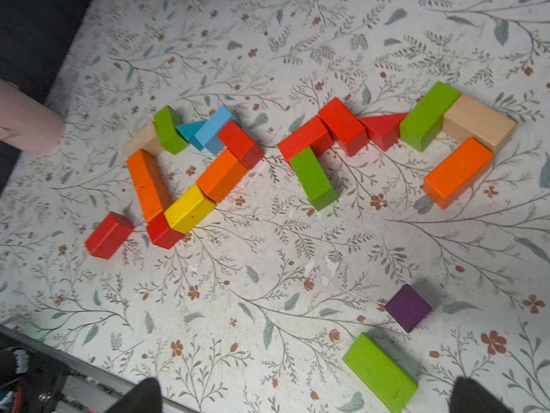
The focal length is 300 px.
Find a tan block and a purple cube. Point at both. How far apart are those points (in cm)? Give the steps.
Tan block: pixel (471, 119), depth ≈ 29.6 cm
Purple cube: pixel (409, 307), depth ≈ 26.5 cm
Offset across the image ≈ 18.1 cm
Depth offset = 29.6 - 26.5 = 3.1 cm
Straight-line distance = √(offset across the image² + depth offset²) = √(18.1² + 3.1²) = 18.4 cm
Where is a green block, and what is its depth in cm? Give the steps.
Pixel: (379, 372)
Edge pixels: (367, 386), (392, 361)
Apparent span = √((392 - 367)² + (386 - 361)²) = 35 px
Actual span ≈ 3.0 cm
Distance from the camera = focal length · actual span / apparent span = 300 · 3.0 / 35 = 25.7 cm
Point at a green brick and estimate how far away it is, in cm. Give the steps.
Pixel: (166, 119)
Edge pixels: (164, 107), (176, 153)
Apparent span = √((176 - 164)² + (153 - 107)²) = 48 px
Actual span ≈ 6.8 cm
Distance from the camera = focal length · actual span / apparent span = 300 · 6.8 / 48 = 42.5 cm
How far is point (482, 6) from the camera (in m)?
0.36
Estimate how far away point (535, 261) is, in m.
0.27
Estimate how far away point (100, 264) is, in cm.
44.4
